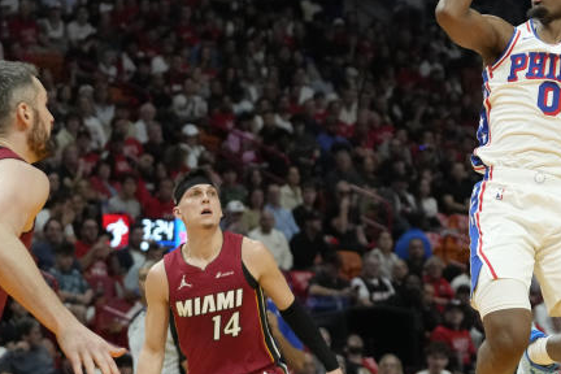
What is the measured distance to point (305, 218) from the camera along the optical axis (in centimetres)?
1751

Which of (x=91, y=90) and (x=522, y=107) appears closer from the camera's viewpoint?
(x=522, y=107)

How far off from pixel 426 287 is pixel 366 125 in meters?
4.49

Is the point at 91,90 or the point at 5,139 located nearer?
the point at 5,139

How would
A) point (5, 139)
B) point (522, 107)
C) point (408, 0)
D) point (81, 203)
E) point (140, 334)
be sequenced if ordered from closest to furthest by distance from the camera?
point (5, 139), point (522, 107), point (140, 334), point (81, 203), point (408, 0)

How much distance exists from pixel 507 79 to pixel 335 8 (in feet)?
60.1

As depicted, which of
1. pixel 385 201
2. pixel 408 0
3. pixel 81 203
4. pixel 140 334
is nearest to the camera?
pixel 140 334

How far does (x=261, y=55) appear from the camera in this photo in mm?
21403

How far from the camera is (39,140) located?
5.21m

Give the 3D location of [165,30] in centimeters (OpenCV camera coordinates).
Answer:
(-148, -202, 2092)

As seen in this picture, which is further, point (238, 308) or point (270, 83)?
point (270, 83)

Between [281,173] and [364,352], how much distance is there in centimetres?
337

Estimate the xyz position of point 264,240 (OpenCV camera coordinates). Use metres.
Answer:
(-0.17, 0.56, 16.50)

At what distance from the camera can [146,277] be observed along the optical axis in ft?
27.2

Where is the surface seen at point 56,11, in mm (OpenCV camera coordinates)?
(-2698, -2122, 19674)

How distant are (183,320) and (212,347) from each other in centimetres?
20

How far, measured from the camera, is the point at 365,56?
23.5 meters

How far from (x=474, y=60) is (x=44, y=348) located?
1303cm

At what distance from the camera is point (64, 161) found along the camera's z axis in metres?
16.4

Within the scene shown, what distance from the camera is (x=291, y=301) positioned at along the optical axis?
8042 mm

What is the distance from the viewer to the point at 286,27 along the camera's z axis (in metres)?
22.7

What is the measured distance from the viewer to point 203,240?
812 cm

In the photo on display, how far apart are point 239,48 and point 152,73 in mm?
2019
